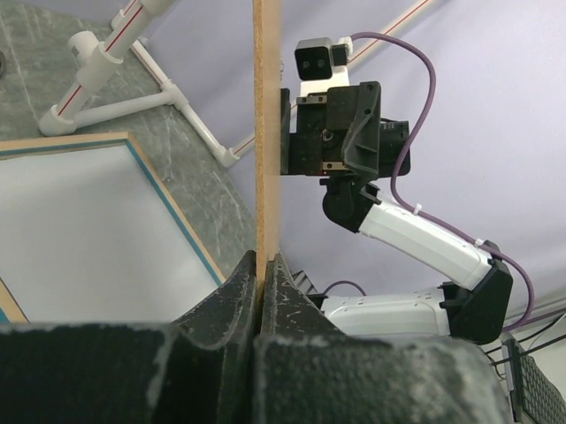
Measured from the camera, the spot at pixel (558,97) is 690 mm away.
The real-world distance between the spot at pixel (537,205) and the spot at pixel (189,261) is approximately 676 mm.
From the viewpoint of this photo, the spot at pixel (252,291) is 102 mm away.
